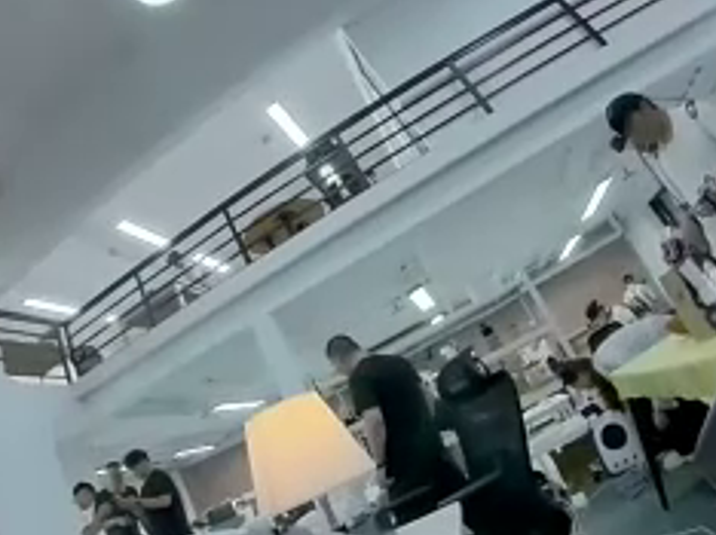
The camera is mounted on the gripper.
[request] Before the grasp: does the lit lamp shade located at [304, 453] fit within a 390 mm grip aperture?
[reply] Yes.
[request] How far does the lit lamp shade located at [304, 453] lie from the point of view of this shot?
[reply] 71.2 cm.
